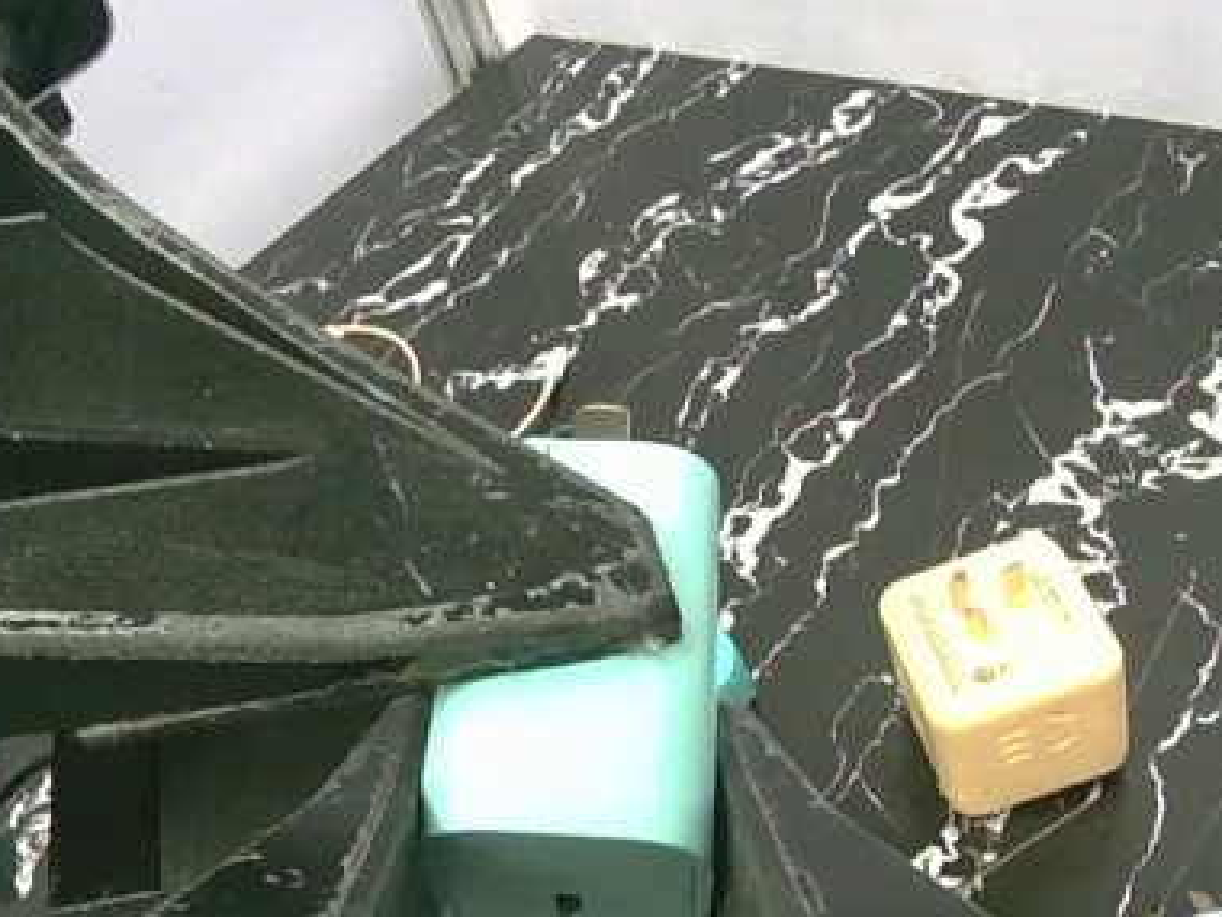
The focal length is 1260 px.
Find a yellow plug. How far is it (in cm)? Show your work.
Position in the image: (1008, 654)
Endpoints: (968, 555), (1055, 790)
Size in the image = √((1055 - 968)² + (790 - 555)²) = 251 px
Actual size ≈ 7.5 cm
Depth = focal length · actual size / size in the image = 1260 · 7.5 / 251 = 37.6 cm
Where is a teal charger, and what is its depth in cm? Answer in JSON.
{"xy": [570, 773], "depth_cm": 11.3}
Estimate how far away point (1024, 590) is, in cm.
36.7
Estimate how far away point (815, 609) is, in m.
0.462
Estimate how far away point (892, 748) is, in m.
0.416
